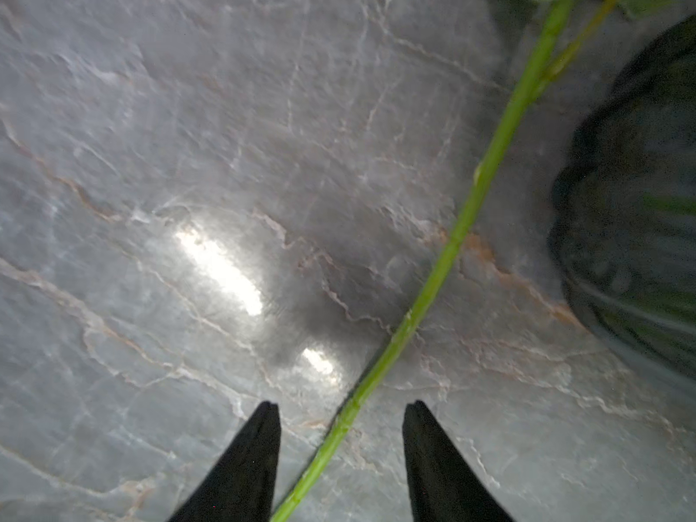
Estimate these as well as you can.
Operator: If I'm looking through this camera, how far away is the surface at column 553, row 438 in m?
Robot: 0.130m
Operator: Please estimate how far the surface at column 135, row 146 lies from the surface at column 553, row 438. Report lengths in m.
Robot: 0.190m
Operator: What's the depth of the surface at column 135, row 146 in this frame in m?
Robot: 0.087m
